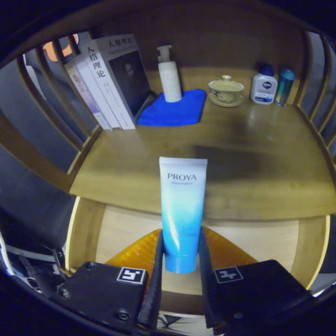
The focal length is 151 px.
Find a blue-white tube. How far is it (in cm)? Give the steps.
Position in the image: (183, 210)
Edge pixels: (161, 214), (202, 216)
Size in the image = √((202 - 161)² + (216 - 214)²) = 41 px
True size ≈ 3.3 cm
Distance from the camera = focal length × true size / size in the image = 151 × 3.3 / 41 = 12.2 cm
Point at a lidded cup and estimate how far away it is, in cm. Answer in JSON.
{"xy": [226, 90], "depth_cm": 26.7}
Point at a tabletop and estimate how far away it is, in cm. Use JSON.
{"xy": [142, 173], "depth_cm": 24.4}
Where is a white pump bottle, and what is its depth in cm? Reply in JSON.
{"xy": [170, 77], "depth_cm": 27.5}
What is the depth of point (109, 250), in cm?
27.9
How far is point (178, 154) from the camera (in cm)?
25.8
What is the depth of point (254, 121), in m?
0.279
